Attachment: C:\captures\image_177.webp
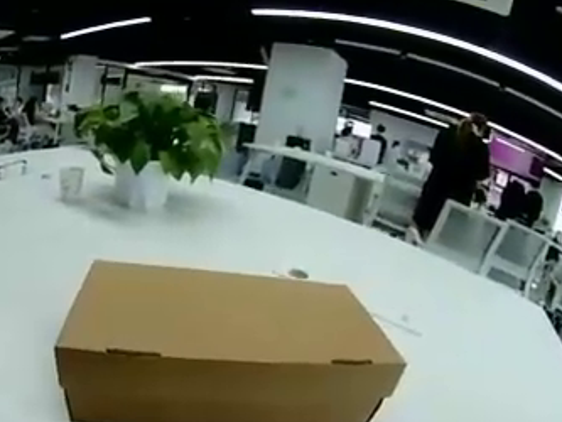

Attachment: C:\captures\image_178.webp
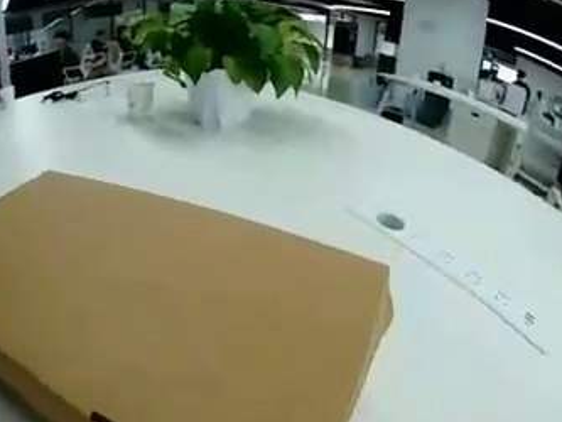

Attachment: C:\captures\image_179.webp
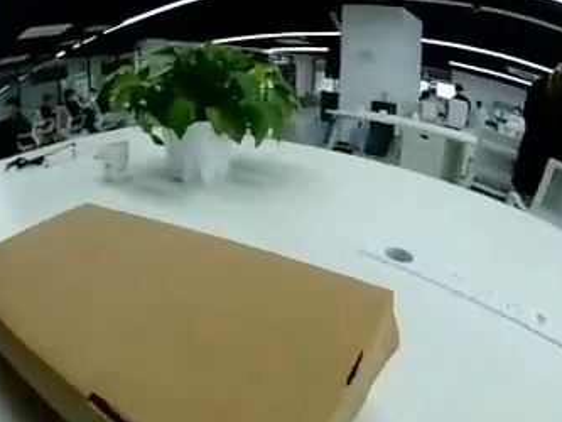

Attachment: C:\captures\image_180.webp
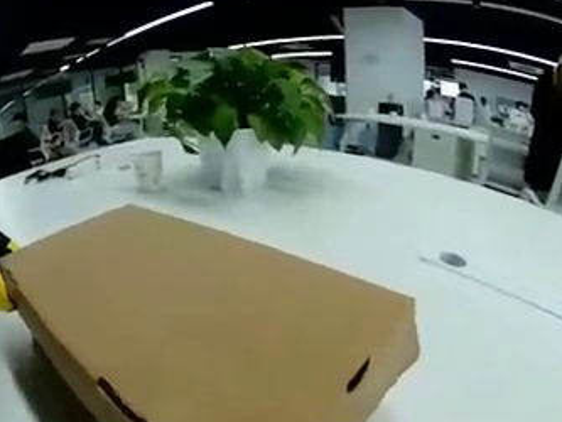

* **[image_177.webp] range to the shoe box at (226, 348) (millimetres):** 253
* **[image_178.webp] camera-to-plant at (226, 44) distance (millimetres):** 610
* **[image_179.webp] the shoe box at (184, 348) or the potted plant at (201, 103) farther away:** potted plant
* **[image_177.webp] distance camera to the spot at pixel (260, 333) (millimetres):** 284
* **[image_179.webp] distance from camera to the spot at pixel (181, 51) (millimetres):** 577
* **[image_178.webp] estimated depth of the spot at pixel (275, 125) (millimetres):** 786
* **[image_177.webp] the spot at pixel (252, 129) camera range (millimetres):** 6001
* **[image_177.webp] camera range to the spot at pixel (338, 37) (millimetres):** 5226
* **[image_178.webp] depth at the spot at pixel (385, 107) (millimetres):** 4501
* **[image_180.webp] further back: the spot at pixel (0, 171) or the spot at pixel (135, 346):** spot at pixel (0, 171)
